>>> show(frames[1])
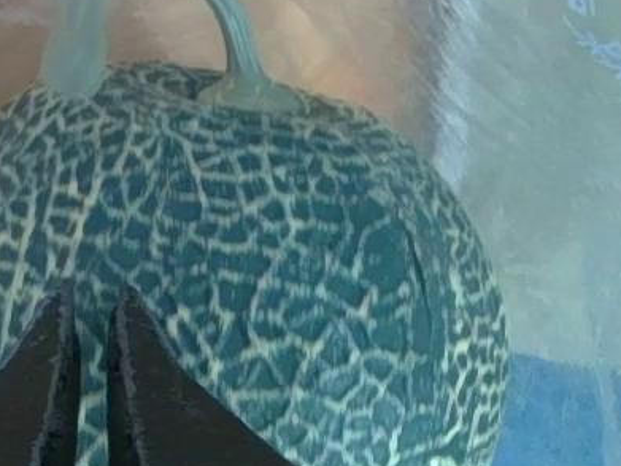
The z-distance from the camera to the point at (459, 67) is 12 in.
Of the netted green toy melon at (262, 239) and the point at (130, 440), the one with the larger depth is the netted green toy melon at (262, 239).
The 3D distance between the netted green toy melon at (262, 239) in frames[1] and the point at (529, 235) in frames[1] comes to 7 in.
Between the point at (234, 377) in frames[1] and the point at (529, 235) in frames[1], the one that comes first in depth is the point at (234, 377) in frames[1].
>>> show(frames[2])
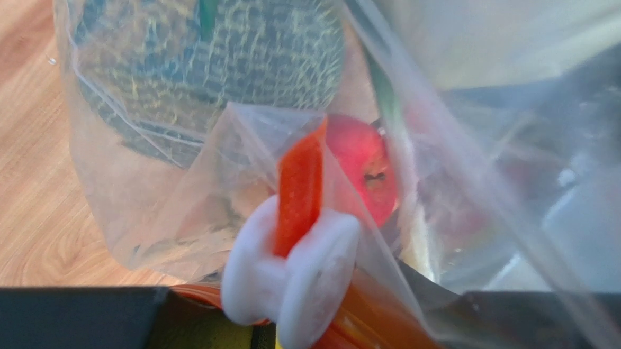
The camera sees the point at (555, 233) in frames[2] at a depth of 10 in.
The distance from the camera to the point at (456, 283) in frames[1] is 7 in.
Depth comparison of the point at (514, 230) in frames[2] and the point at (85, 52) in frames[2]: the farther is the point at (514, 230) in frames[2].
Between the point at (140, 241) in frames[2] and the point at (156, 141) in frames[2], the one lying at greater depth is the point at (140, 241) in frames[2].
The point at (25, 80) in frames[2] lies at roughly 8 in from the camera.
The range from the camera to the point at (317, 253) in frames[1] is 6 in.
